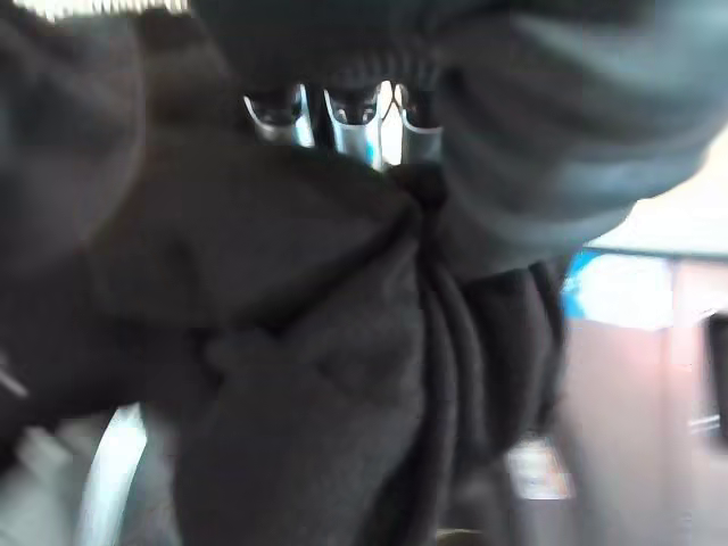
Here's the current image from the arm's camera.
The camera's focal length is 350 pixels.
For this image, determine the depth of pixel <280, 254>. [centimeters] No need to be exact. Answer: about 8 cm
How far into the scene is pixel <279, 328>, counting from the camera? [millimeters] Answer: about 82 mm
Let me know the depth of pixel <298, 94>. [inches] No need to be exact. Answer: about 4 in
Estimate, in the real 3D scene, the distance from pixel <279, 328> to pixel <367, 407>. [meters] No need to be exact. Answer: about 0.03 m
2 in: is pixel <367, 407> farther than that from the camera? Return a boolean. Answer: true
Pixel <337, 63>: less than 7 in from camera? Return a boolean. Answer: true
